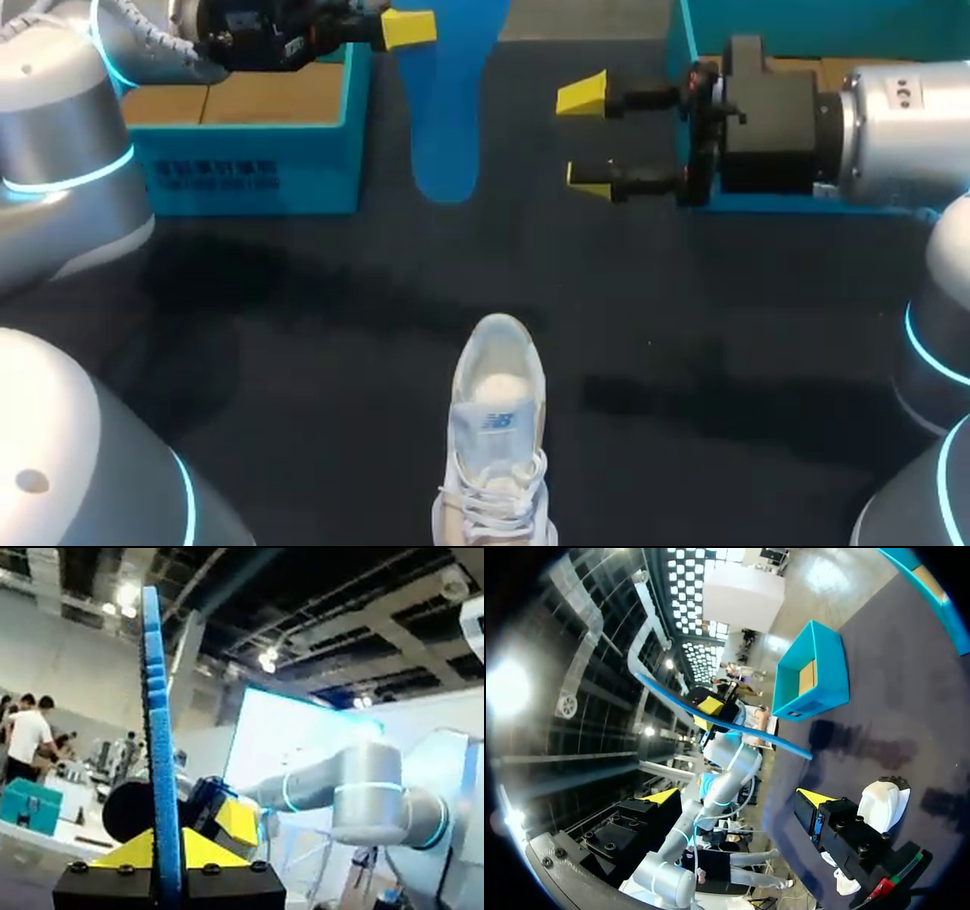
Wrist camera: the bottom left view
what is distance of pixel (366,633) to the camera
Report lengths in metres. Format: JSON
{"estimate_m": 6.87}
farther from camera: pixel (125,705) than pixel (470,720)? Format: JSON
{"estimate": true}
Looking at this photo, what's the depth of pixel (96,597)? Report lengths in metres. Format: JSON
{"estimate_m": 7.50}
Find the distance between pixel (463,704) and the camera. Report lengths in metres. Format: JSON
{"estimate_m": 2.31}
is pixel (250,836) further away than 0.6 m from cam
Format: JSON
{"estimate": false}
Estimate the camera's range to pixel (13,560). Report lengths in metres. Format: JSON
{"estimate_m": 6.38}
